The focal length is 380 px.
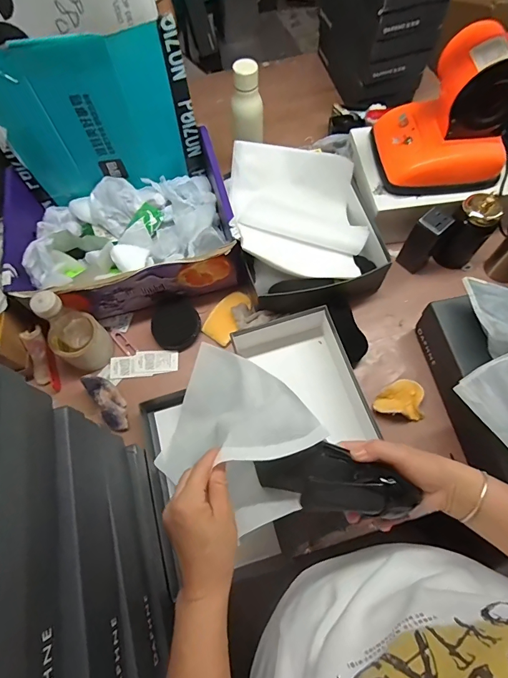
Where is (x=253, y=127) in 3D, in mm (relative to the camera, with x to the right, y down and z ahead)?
(-2, -434, 772)

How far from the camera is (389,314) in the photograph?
0.742 metres

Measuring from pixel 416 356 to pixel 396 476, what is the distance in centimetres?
35.9

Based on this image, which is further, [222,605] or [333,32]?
[333,32]

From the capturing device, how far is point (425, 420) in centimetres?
65.2

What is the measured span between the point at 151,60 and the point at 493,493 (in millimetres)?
767

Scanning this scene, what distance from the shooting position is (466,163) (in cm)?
66.8

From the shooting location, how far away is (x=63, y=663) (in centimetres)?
30.9

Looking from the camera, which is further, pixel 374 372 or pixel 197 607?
pixel 374 372

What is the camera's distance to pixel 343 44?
0.896 meters

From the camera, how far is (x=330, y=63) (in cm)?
99.5

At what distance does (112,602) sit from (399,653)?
290 mm

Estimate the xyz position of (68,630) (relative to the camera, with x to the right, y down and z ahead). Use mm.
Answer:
(-158, 248, 320)

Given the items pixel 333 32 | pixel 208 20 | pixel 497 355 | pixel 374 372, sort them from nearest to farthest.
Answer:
pixel 497 355 → pixel 374 372 → pixel 333 32 → pixel 208 20

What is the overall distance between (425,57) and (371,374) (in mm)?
721

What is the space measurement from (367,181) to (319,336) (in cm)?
31.8

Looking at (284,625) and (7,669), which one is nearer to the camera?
(7,669)

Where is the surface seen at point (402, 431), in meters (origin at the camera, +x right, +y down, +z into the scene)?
(0.256, 0.159, 0.649)

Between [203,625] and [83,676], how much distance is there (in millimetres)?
104

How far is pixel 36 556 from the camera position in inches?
12.20

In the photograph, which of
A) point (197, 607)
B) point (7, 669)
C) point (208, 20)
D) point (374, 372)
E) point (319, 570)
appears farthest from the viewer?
point (208, 20)

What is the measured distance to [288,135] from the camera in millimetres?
1049

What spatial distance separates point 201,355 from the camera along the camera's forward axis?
0.642m
